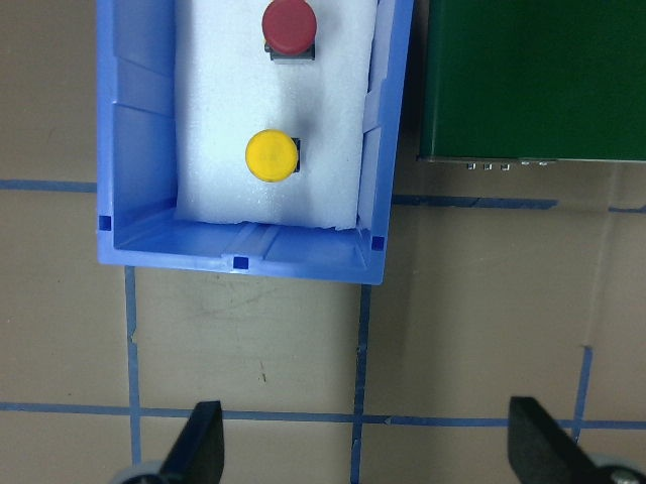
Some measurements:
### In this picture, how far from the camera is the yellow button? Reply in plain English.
It's roughly 34.0 centimeters from the lens.

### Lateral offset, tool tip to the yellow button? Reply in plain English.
Should be 5.2 centimeters left.

